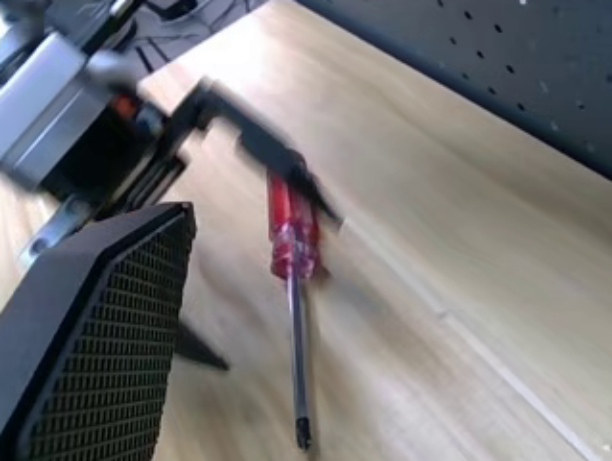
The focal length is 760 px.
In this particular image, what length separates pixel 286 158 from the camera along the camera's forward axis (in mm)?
316

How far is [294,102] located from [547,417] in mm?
275

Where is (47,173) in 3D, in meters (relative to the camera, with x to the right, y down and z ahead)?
(-0.088, -0.020, 0.265)

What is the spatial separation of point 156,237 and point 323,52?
0.438 meters

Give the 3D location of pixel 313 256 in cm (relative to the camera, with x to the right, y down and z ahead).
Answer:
(0.4, 1.2, 36.5)

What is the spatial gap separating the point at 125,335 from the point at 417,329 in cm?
24.9

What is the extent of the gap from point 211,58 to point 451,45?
24.2 centimetres

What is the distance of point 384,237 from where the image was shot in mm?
366

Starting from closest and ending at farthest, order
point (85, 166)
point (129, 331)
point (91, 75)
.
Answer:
point (129, 331) < point (91, 75) < point (85, 166)

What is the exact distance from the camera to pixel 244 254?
0.400 m

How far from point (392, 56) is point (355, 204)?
0.136 m

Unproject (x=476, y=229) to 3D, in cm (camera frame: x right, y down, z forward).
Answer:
(7.9, -0.1, 34.5)

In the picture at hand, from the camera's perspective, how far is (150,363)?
0.090 metres

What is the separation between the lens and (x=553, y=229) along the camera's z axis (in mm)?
326

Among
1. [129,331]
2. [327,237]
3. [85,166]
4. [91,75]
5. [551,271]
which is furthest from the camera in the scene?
[327,237]

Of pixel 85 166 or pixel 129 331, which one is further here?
pixel 85 166

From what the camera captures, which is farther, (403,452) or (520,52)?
(520,52)

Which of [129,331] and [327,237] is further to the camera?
[327,237]

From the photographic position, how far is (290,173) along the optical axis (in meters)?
0.317

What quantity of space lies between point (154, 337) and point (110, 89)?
173 mm

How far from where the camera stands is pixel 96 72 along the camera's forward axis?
24.4 centimetres

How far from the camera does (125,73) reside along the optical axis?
25.8cm

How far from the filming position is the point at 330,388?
320mm
